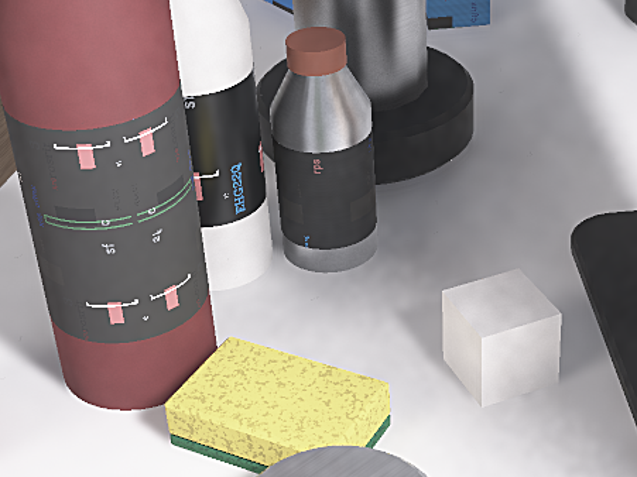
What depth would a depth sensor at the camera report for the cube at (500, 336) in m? That's 0.604m.
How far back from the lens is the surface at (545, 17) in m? I'd estimate 0.976m.
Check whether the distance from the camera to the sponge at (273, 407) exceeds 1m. No
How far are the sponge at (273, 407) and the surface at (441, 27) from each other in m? Roughly 0.451m in a straight line.
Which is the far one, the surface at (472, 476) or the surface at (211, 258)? The surface at (211, 258) is farther.
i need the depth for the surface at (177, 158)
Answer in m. It's roughly 0.589m from the lens.
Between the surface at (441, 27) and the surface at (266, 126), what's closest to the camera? The surface at (266, 126), I think.
